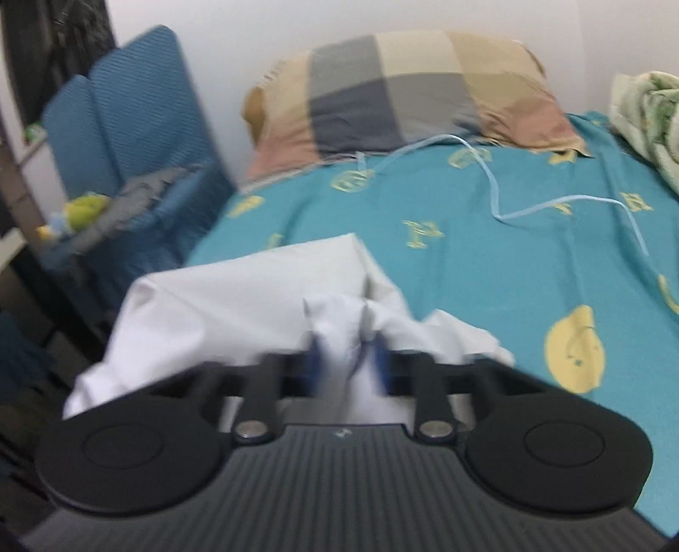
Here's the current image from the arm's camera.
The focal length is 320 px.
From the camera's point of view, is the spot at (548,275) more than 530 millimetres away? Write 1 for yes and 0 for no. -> 0
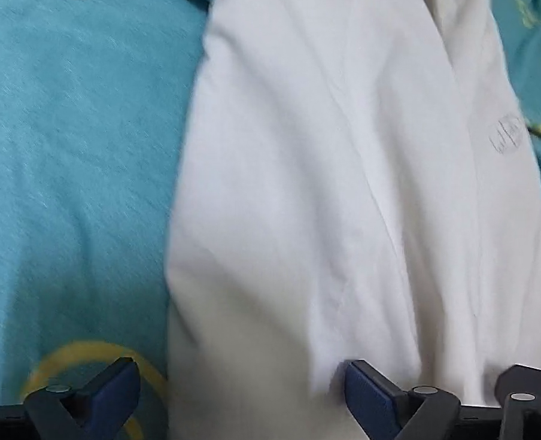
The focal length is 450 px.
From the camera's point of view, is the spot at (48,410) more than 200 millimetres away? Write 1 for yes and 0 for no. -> 0
